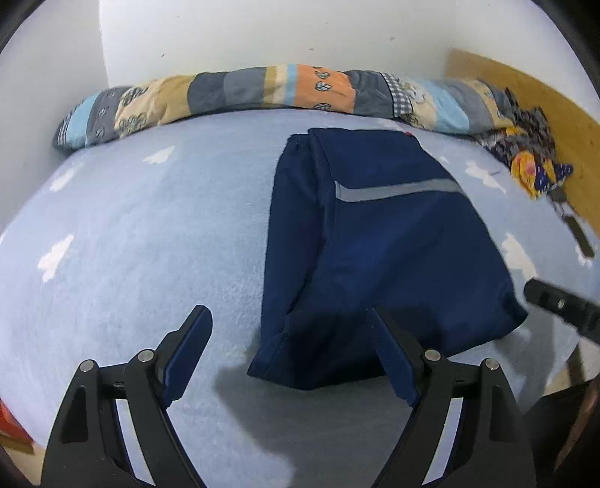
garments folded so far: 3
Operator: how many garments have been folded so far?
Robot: 3 garments
Operator: What's the depth to the patchwork quilt roll @ (263, 94), in cm? Number only.
Robot: 50.0
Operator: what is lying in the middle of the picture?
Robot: it's a folded dark blue piece of clothing or fabric.
Operator: Let me know whether the spot at (162, 152) is farther from the camera than 30 cm. Yes or no?
Robot: yes
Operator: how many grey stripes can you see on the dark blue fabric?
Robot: just one
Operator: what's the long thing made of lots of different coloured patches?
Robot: a padded fabric roll
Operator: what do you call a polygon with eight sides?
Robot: an octagon
Operator: Does the folded navy garment @ (379, 240) fall at a range of less than 34 cm from the camera? Yes or no?
Robot: yes
